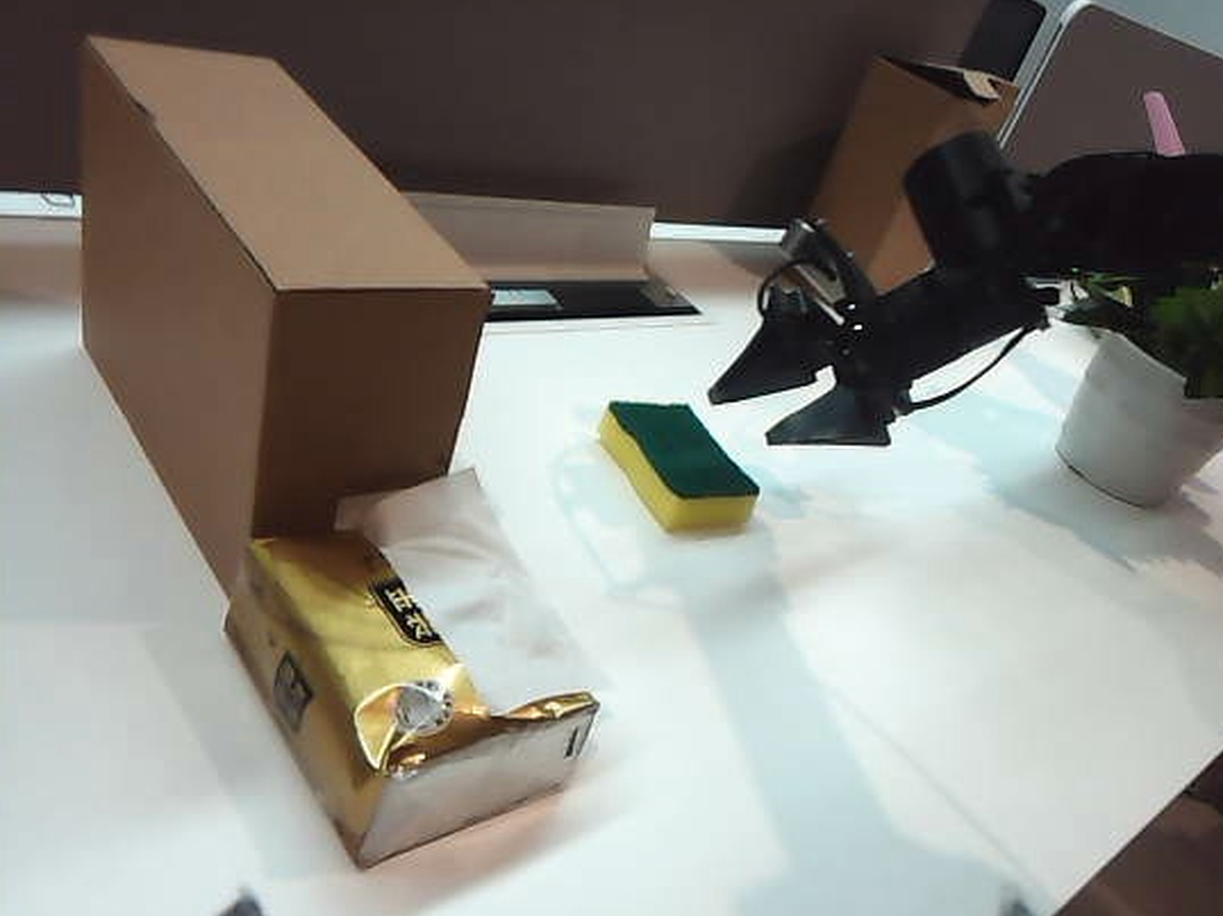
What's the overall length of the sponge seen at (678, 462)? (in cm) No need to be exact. That's around 12 cm.
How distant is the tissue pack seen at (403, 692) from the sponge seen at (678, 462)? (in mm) Estimated: 309 mm.
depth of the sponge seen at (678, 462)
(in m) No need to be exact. Close to 0.68 m.
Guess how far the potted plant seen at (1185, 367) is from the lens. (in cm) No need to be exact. 86 cm or so.
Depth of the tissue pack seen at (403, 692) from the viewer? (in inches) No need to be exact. Estimated at 16 in.
